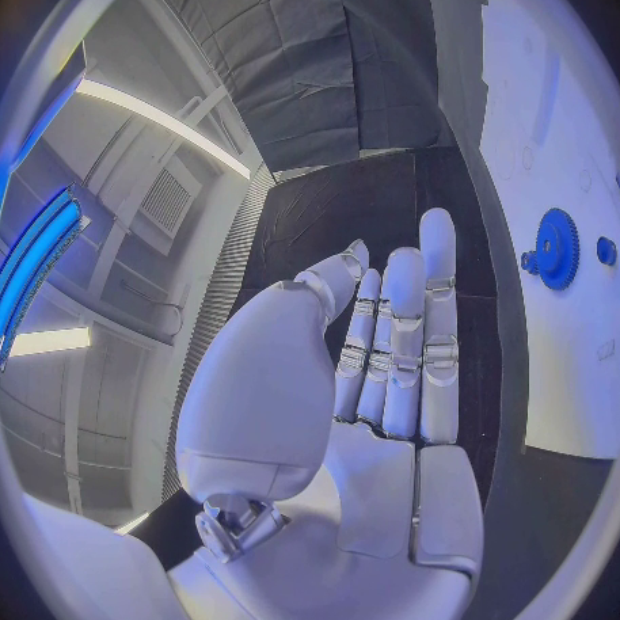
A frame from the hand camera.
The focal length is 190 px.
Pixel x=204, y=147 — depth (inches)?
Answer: Estimated at 44.4 inches.
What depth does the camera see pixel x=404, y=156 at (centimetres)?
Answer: Close to 78.1 centimetres.
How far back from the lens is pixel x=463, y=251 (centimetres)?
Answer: Roughly 54.2 centimetres from the viewpoint.
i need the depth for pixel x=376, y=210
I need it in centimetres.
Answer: The depth is 75.7 centimetres.
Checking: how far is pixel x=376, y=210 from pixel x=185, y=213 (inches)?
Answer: That's roughly 63.7 inches.
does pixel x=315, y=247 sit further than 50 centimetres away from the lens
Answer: yes
